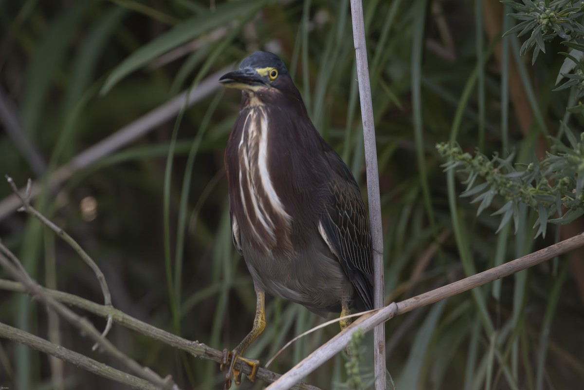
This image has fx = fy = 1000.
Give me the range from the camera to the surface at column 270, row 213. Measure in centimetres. 99.1 cm
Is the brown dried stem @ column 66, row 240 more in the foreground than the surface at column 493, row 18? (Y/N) Y
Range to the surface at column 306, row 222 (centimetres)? 101.2 cm
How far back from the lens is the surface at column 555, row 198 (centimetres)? 84.8 cm
